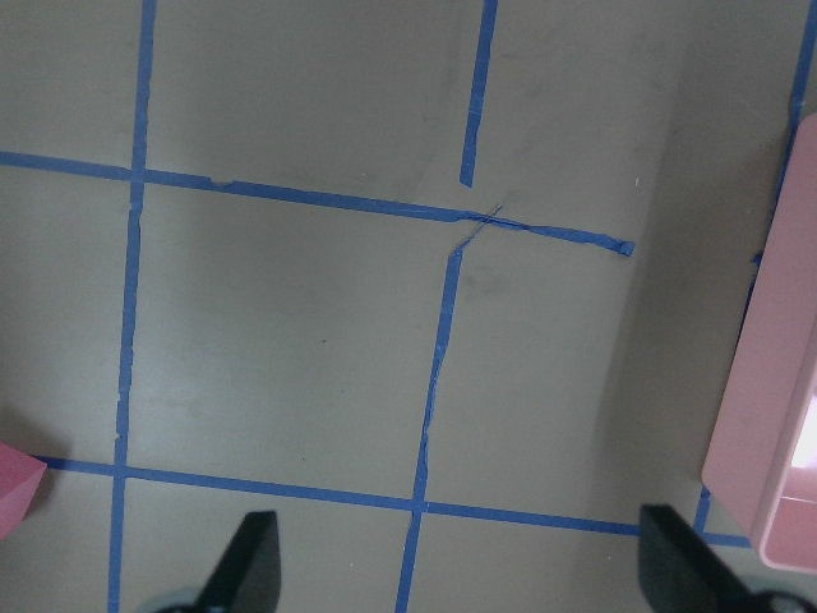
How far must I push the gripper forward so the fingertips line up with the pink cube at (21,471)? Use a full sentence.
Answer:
To be level with the pink cube at (21,471), the gripper must still advance 27.6 centimetres.
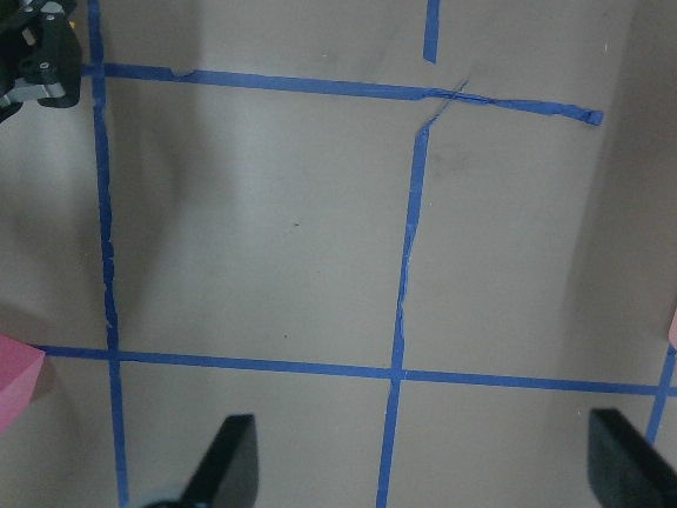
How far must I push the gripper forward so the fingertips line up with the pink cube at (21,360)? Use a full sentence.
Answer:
To be level with the pink cube at (21,360), the gripper must still advance 27.1 centimetres.
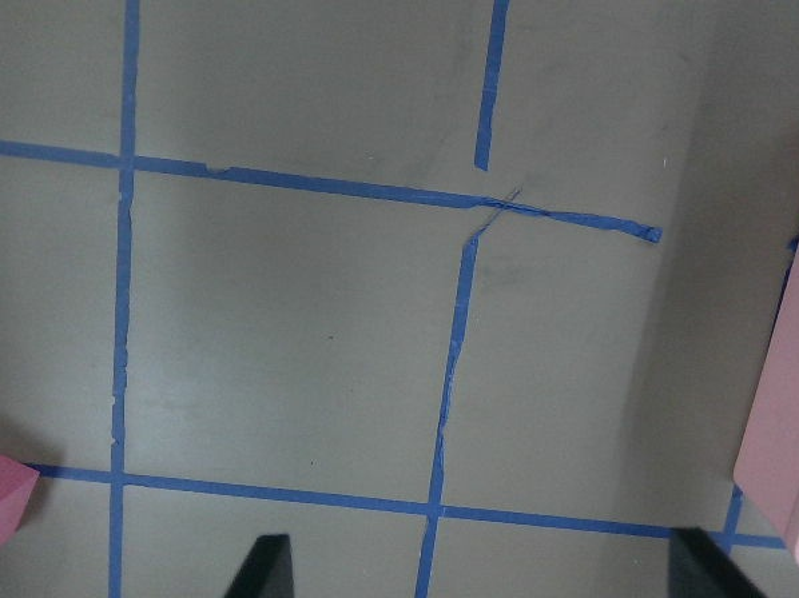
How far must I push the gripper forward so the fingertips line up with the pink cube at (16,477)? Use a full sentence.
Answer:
To be level with the pink cube at (16,477), the gripper must still advance 27.6 centimetres.
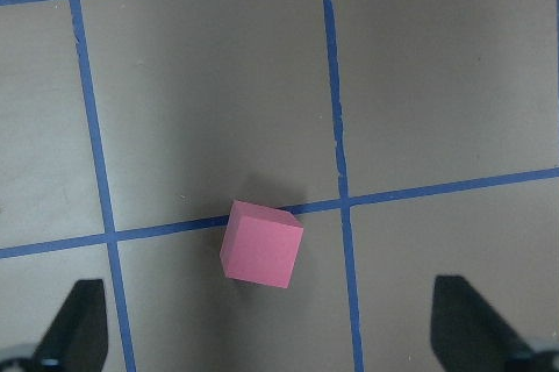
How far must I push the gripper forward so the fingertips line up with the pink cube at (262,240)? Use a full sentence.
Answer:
To be level with the pink cube at (262,240), the gripper must still advance 31.3 centimetres.
